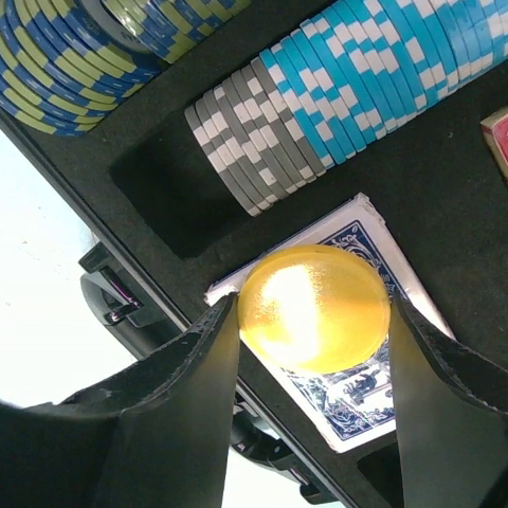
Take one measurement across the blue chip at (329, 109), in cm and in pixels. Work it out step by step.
Real span ≈ 3.7 cm
Edges: (295, 31), (350, 157)
Apparent span = √((350 - 295)² + (157 - 31)²) = 137 px
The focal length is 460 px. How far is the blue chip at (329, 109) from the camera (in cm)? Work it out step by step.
Depth = focal length × real span / apparent span = 460 × 3.7 / 137 = 12.4 cm
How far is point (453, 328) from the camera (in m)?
0.17
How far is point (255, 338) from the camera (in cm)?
14.8
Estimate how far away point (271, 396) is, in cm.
18.2
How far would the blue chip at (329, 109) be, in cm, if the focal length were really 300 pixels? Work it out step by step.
Depth = focal length × real span / apparent span = 300 × 3.7 / 137 = 8.1 cm
